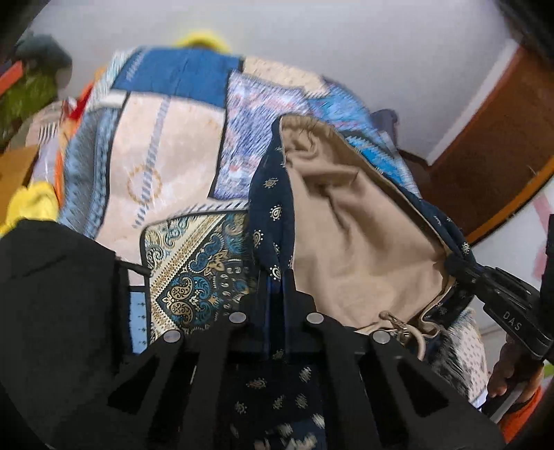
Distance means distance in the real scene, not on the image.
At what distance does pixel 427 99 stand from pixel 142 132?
5.883 ft

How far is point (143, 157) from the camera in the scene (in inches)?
9.47

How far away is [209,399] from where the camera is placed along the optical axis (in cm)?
3.6

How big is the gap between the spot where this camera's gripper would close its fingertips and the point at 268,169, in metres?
0.07

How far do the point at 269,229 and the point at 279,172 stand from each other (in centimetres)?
4.3

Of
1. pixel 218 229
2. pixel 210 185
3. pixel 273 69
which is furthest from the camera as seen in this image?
pixel 273 69

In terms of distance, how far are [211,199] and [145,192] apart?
0.10 meters

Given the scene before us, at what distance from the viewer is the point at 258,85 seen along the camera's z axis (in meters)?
0.38

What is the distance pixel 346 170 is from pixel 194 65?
346 mm

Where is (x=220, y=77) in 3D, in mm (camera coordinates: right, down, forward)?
(-110, -280, 328)

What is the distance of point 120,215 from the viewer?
232mm

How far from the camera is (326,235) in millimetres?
186

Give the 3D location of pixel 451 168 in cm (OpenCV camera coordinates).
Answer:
(160.2, -49.8, 142.4)

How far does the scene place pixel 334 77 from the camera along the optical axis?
102.0 centimetres

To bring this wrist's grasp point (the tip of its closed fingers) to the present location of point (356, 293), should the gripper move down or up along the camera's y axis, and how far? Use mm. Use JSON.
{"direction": "down", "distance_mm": 24}

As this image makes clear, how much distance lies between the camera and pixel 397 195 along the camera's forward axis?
0.17 meters

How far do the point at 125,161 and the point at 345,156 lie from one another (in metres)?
0.28

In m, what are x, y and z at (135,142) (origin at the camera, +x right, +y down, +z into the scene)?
(-0.196, -0.112, 0.231)

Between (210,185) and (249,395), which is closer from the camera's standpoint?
(249,395)

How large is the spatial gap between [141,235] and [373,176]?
250 mm

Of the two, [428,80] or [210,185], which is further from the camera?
[428,80]

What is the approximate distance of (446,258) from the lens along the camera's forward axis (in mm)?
148

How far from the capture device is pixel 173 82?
0.27 metres

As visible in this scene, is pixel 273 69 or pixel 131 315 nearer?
pixel 131 315

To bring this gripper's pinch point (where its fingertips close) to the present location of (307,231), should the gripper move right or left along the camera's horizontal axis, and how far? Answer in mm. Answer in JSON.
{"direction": "right", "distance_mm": 26}

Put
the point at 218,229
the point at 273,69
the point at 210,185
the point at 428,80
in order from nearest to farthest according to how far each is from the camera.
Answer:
the point at 218,229 → the point at 210,185 → the point at 273,69 → the point at 428,80

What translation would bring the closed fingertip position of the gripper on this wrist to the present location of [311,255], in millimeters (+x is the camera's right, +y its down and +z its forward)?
(27, -8, 39)
